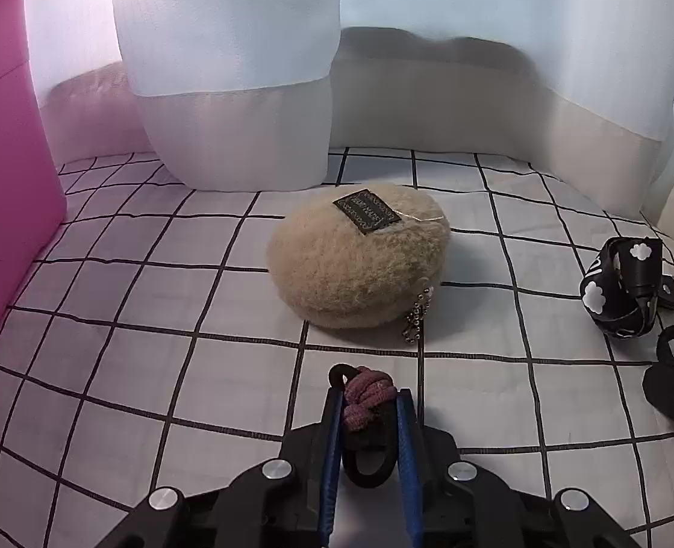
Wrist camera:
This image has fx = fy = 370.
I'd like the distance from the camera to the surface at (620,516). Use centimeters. 8.6 centimeters.
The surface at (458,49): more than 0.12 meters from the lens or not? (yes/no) Yes.
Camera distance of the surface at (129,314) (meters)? 0.160 meters.
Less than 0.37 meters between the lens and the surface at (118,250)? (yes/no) Yes.
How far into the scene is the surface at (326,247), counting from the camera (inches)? 5.1 inches.
